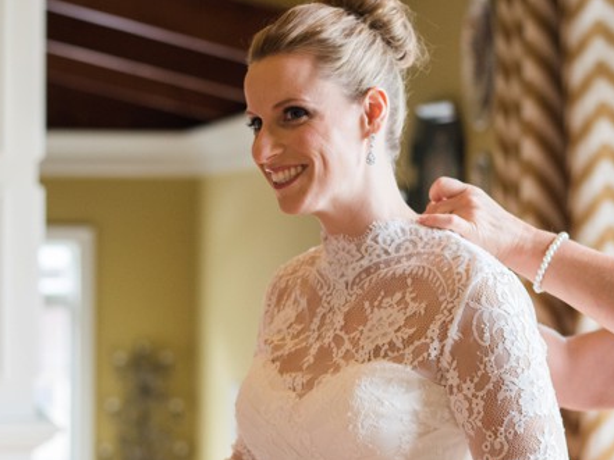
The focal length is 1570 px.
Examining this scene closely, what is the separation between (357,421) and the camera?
5.66ft

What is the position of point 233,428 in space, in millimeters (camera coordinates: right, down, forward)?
(-443, 1194, 9377)

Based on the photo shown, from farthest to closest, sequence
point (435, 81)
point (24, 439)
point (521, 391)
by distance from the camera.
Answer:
point (435, 81) > point (24, 439) > point (521, 391)

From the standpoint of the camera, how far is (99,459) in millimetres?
10801

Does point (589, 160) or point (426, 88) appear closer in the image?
point (589, 160)

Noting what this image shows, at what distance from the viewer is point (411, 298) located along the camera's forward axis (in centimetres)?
176

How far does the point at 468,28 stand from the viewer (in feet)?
16.7

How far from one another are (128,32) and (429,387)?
692 centimetres

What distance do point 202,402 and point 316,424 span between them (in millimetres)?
9039

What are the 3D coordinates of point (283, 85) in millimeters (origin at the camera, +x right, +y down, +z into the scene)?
(-27, -164, 1796)

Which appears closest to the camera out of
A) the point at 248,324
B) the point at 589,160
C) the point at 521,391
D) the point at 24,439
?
the point at 521,391

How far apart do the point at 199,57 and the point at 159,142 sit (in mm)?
2109

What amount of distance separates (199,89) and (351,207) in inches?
306

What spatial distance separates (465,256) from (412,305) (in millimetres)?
81

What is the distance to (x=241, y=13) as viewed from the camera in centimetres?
761

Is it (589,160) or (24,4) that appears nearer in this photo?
(589,160)

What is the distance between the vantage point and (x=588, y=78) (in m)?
3.97

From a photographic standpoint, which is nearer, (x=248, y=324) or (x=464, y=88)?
(x=464, y=88)

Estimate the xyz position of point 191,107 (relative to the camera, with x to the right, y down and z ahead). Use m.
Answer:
(-0.75, -0.79, 10.22)

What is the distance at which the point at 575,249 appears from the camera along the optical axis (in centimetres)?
195

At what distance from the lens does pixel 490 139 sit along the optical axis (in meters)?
5.03

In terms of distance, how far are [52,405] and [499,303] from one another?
376 inches

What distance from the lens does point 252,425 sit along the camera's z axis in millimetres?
1878
